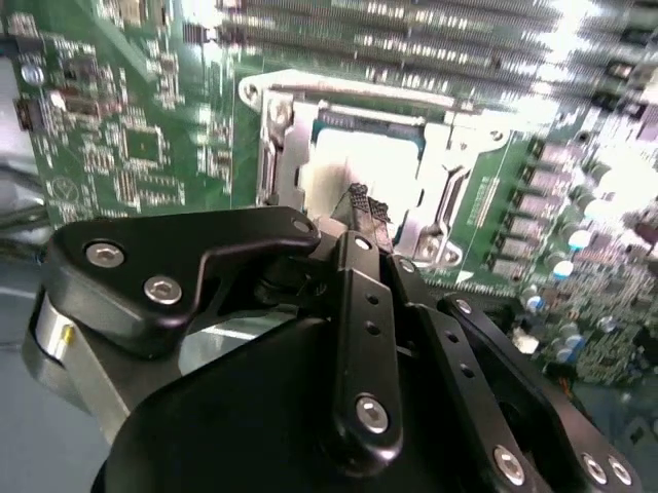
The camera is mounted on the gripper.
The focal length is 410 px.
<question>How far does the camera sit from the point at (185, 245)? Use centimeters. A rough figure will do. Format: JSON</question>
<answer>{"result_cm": 8}</answer>
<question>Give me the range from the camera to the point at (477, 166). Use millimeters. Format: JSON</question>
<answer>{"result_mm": 160}</answer>
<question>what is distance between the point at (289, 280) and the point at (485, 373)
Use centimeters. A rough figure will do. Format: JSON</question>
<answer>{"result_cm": 6}</answer>
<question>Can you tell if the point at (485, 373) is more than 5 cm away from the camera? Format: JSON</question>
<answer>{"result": true}</answer>
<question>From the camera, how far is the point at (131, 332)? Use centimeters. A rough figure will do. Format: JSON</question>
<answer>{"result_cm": 7}</answer>
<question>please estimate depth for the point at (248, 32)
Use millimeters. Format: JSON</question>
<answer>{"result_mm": 141}</answer>
